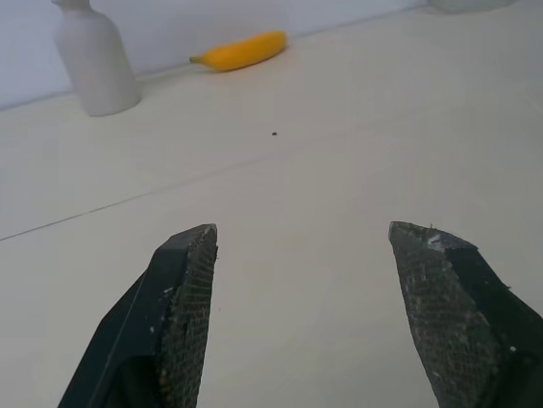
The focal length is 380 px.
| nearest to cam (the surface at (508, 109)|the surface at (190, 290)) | surface at (190, 290) |
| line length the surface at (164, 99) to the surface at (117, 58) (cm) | 8 |
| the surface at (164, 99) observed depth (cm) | 52 |
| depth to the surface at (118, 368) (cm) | 6 |
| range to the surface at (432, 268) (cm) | 8 |
